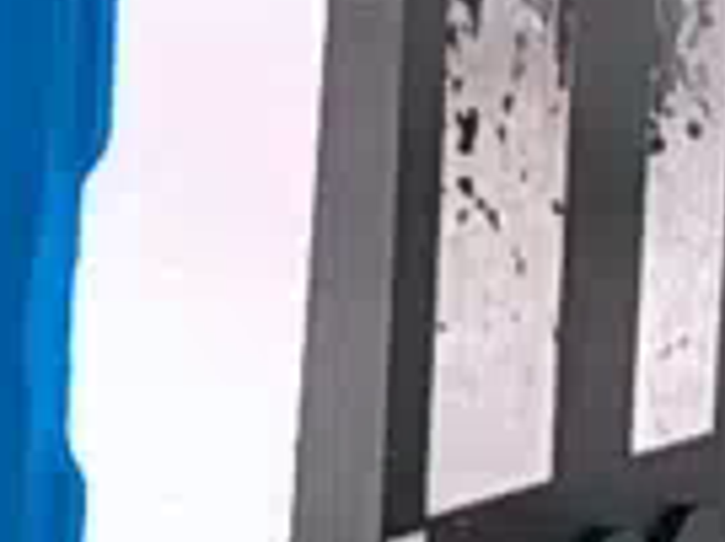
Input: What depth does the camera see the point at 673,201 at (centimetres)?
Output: 260.4cm
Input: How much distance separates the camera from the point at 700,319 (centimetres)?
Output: 276.4cm
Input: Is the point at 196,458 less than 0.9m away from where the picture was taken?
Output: yes
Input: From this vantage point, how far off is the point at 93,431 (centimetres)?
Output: 39.9cm
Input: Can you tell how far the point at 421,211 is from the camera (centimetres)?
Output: 188.3cm
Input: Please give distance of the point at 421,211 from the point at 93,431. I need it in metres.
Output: 1.503m
